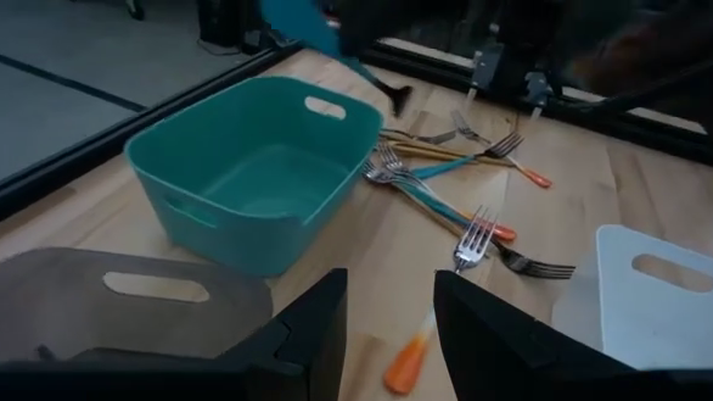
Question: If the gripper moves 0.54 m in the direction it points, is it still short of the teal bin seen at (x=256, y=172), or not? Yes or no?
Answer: no

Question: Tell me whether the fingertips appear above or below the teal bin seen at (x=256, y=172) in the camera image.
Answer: In the camera image, the fingertips are below the teal bin seen at (x=256, y=172).

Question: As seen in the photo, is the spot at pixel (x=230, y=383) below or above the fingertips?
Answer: In the photo, the spot at pixel (x=230, y=383) is below the fingertips.

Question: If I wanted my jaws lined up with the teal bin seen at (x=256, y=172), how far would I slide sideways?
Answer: Looks like 0.120 m left.

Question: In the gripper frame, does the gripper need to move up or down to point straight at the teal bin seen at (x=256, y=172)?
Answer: Shift down.

